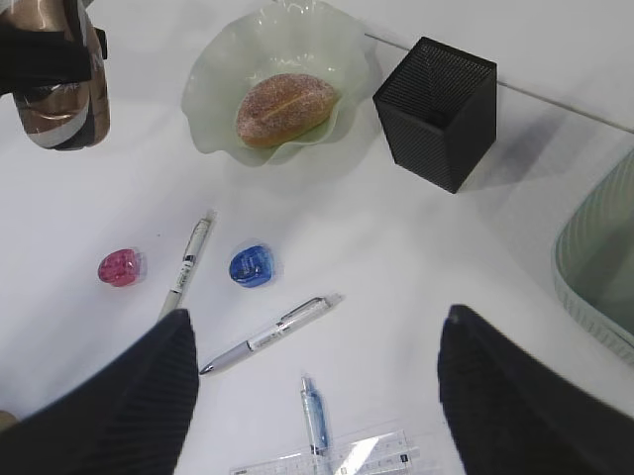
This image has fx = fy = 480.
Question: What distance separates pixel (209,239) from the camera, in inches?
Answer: Somewhere near 21.1 in.

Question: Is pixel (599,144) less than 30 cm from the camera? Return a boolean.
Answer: false

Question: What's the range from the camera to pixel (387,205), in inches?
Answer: Its depth is about 19.0 in.

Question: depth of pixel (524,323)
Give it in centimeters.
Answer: Around 39.6 cm.

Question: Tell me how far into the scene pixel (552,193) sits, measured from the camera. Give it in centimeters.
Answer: Somewhere near 43.6 cm.

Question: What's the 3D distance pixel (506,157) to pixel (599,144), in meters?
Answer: Looks like 0.078 m.

